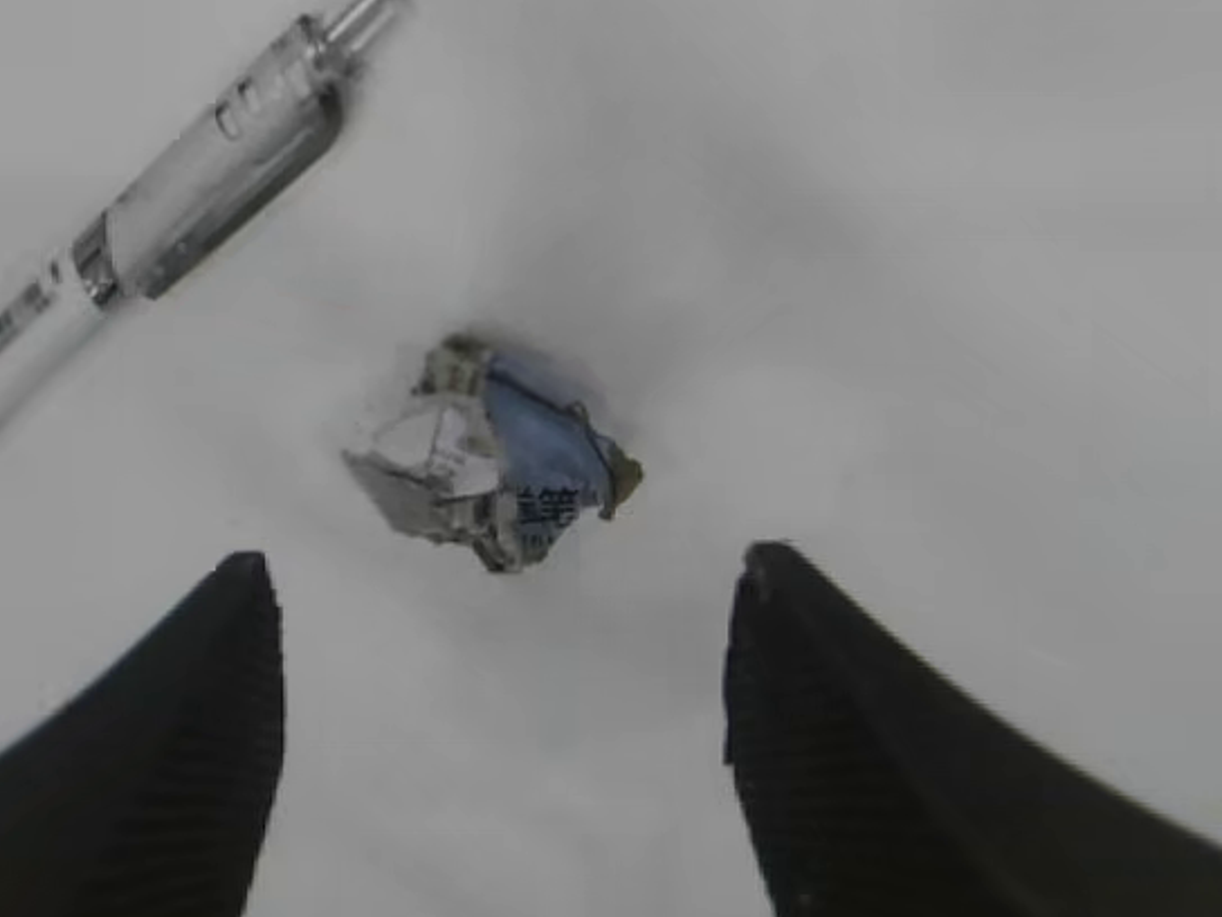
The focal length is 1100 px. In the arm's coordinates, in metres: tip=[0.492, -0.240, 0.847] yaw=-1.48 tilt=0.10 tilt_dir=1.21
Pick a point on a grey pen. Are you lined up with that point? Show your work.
Grey pen: pixel (275, 120)
Where the gripper would land: (518, 402)
Offset right in the image: about -0.036 m
Offset up in the image: about 0.039 m
Image right, in the arm's axes = (cos(yaw), sin(yaw)) = (cos(-1.48), sin(-1.48)) = (0.091, -0.996)
Image up, in the arm's axes = (-sin(yaw), cos(yaw)) = (0.996, 0.091)
Move = offset right * image right + offset up * image up = -0.036 * (0.091, -0.996) + 0.039 * (0.996, 0.091) = (0.036, 0.039) m
Target = tip + move = (0.492, -0.240) + (0.036, 0.039) = (0.528, -0.201) m
Distance to move = sqrt(0.036^2 + 0.039^2) = 0.053 m
Lined up (within 0.02 m)? 0.053 >= 0.02, so no
